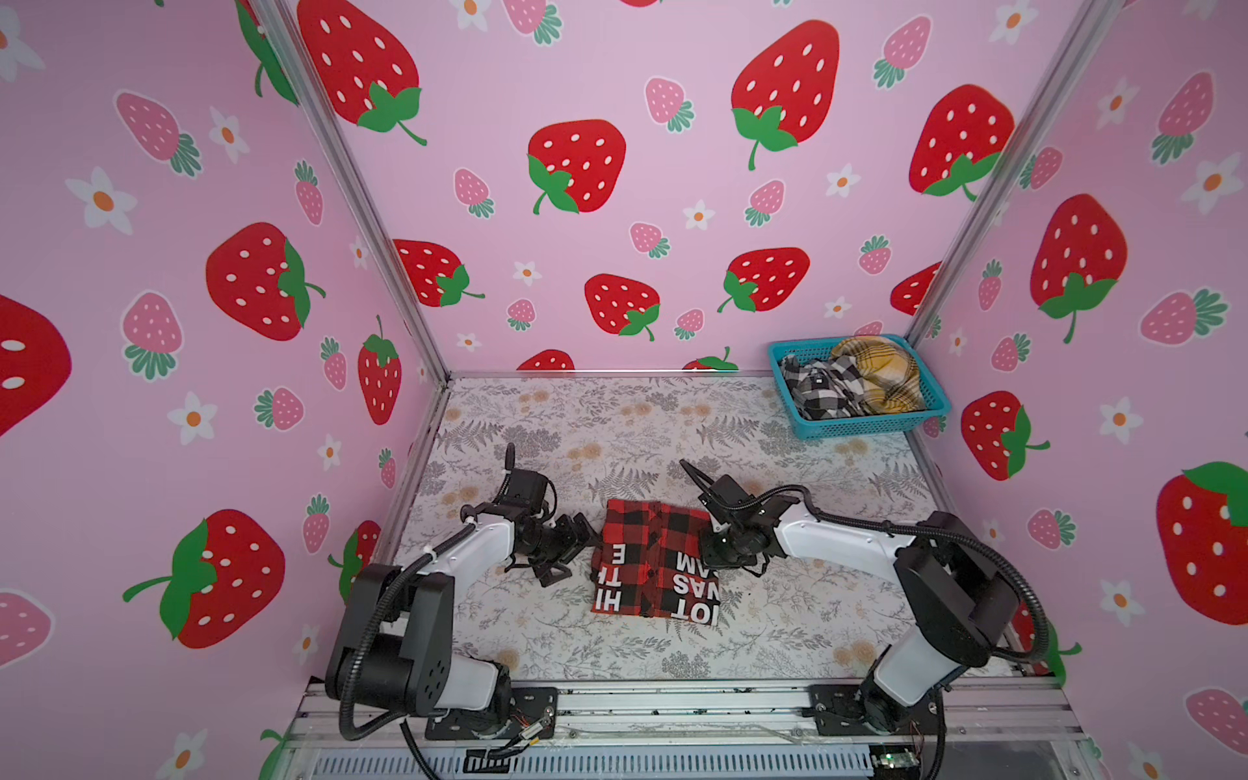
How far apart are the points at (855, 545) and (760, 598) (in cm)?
38.1
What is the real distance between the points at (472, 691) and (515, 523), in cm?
22.8
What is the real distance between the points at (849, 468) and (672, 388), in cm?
45.6
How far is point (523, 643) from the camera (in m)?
0.83
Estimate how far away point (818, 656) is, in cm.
81.1
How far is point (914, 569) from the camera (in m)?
0.46
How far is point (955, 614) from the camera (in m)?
0.46
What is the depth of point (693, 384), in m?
1.22
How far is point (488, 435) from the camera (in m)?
1.11
